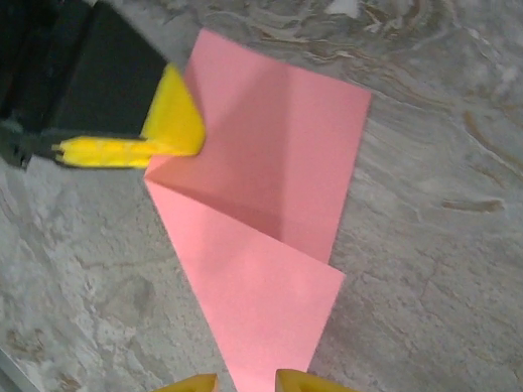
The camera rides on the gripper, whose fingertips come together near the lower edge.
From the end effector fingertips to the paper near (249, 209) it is 11.9 cm.
